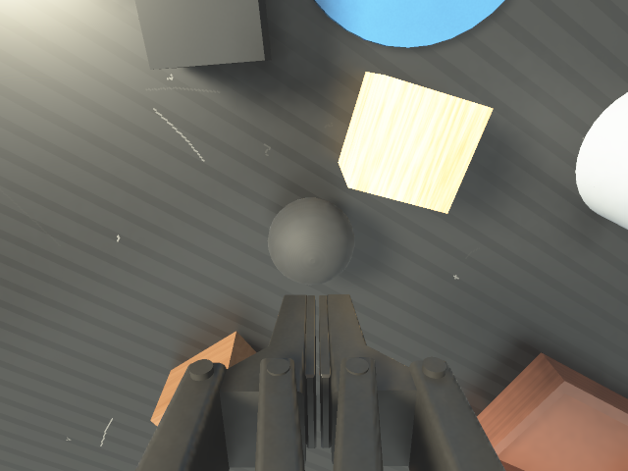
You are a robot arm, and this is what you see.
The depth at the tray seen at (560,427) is 25 cm.
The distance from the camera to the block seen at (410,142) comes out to 14 cm.
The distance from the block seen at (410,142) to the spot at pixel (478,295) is 11 cm.
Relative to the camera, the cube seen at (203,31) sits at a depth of 13 cm.
